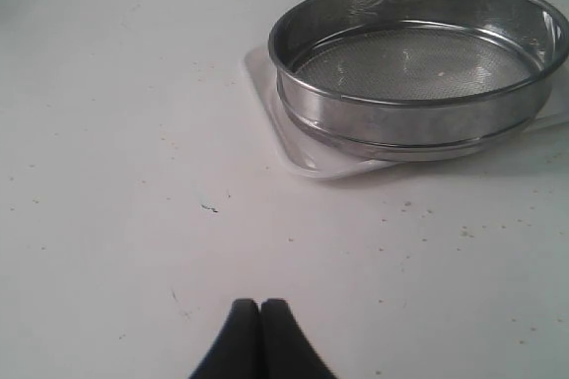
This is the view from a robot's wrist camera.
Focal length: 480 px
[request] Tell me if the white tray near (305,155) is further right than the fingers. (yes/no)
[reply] Yes
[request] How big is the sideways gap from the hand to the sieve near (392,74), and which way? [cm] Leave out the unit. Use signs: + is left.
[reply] -11.6
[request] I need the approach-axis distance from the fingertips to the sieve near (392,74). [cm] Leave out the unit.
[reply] 31.7
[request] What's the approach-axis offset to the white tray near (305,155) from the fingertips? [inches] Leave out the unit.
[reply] 9.6
